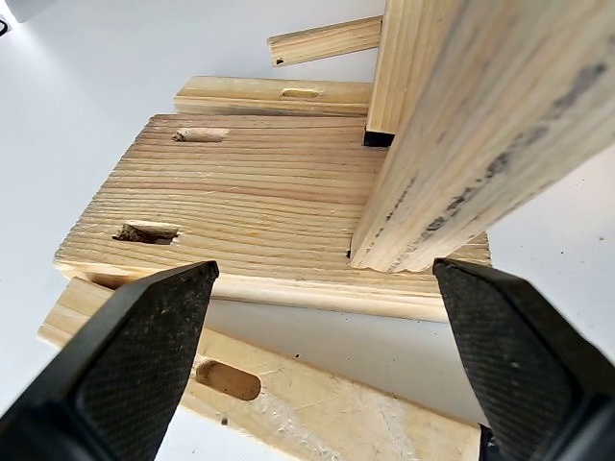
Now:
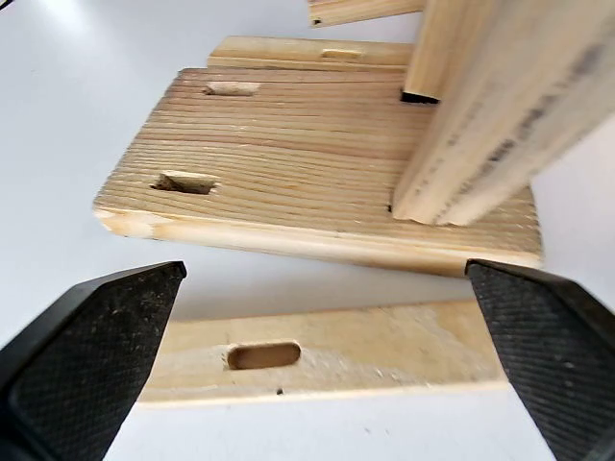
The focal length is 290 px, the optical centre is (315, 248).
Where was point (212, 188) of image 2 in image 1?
[174, 238]
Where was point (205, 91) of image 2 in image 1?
[175, 138]
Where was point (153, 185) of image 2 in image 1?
[115, 236]
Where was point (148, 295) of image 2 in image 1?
on the gripper
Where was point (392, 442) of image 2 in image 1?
out of view
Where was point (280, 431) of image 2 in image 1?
out of view
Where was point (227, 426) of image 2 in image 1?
out of view
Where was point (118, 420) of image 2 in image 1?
on the gripper
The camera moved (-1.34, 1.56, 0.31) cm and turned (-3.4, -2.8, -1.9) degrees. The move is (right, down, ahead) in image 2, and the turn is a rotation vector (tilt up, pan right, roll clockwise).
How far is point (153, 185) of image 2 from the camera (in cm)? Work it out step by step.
Match in image 1: (115, 236)
Lens distortion: small
Corrected for the turn = (115, 236) rotated by (3.4, 2.8, 1.9) degrees = (135, 213)
Parallax in y = 213 - 185 = 28 px
Pixels from centre = 213 - 248 = -35 px
Depth = (focal length * move down - pixels from centre * move ahead) / parallax = (290 * 1.56 - (-35) * 0.31) / 28 = (452.4 - (-10.85)) / 28 = 463.25 / 28 = 16.5 cm
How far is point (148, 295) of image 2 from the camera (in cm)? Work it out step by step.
Match in image 1: it moves with the camera, so can't triangulate
Depth by eye: about 7.9 cm
